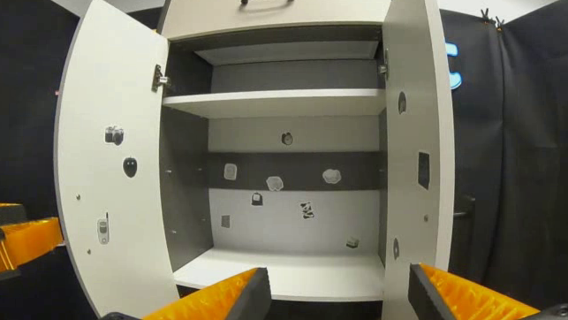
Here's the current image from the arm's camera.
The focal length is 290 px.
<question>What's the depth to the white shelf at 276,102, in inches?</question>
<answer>Maybe 21 in.</answer>
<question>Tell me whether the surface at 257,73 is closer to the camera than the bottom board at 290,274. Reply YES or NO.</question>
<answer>NO</answer>
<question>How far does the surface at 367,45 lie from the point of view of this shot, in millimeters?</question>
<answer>Close to 578 mm.</answer>
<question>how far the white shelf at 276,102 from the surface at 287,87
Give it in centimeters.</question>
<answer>I get 22 cm.</answer>
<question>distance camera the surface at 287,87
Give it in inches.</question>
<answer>Somewhere near 29 in.</answer>
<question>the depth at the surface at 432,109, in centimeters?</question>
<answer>I'd say 23 cm.</answer>
